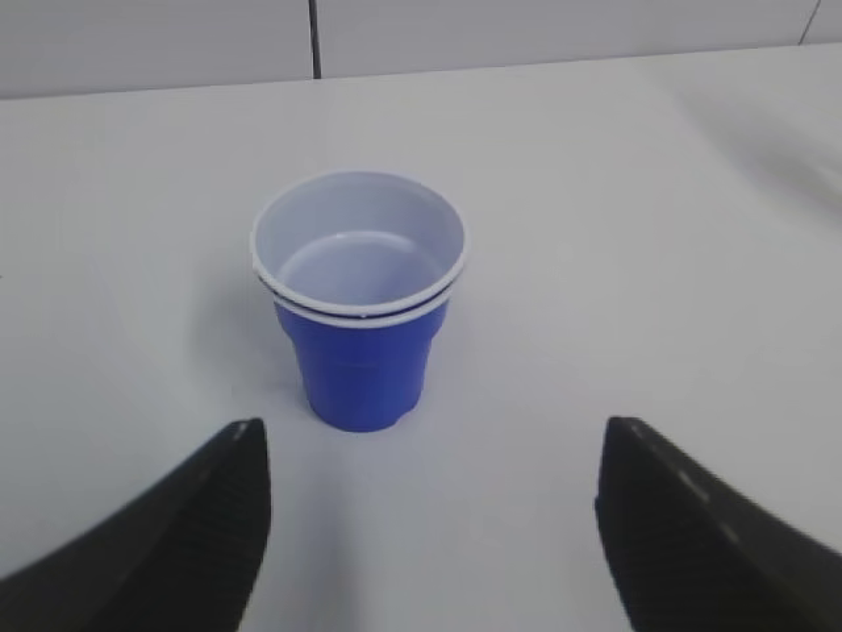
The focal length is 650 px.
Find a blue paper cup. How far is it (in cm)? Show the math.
Pixel: (361, 250)
Opposite edges: (329, 174), (420, 394)
Size in the image = √((420 - 329)² + (394 - 174)²) = 238 px
Physical size ≈ 9.4 cm
Depth = focal length × physical size / size in the image = 650 × 9.4 / 238 = 25.7 cm
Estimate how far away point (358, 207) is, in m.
0.249
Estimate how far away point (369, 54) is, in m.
0.453
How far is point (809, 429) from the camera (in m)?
0.273
